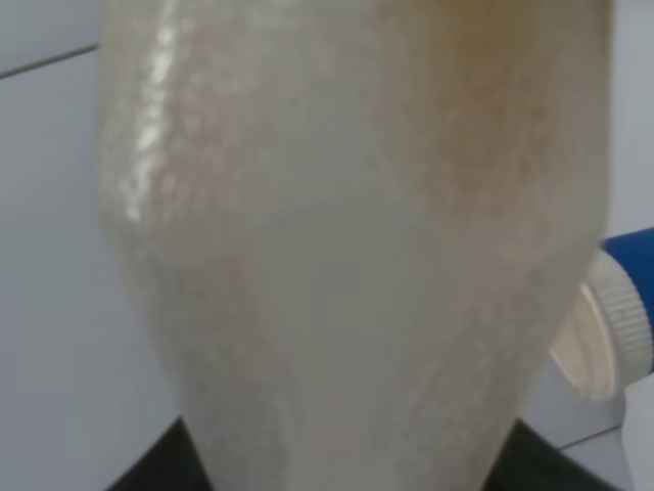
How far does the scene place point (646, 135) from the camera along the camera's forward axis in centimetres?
34.4

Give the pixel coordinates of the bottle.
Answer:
[347,247]

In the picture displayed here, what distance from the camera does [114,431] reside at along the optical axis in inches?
17.98

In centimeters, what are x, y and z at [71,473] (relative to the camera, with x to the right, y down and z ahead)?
(-18.6, 16.9, 45.9)

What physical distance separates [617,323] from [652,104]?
4.55 inches

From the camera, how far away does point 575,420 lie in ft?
1.524

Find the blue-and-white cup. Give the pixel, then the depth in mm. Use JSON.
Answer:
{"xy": [612, 318], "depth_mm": 326}

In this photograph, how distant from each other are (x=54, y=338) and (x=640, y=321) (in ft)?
1.235

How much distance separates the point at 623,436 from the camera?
1.464 ft

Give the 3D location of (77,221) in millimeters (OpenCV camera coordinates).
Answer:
(-175, -14, 442)

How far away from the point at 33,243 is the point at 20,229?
0.51 inches

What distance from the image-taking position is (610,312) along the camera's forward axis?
326mm

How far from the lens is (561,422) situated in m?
0.467

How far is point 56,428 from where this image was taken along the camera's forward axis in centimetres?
45.4

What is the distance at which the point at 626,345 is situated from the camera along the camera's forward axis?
1.072ft

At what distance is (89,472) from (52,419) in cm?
4.7
